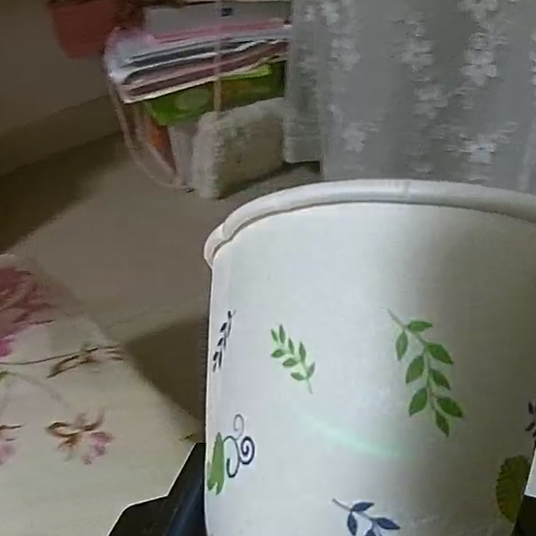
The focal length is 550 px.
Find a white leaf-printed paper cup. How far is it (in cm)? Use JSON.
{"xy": [383, 444], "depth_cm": 7.3}
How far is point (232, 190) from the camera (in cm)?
95.8
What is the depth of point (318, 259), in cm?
7.7
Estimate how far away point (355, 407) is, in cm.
7.4
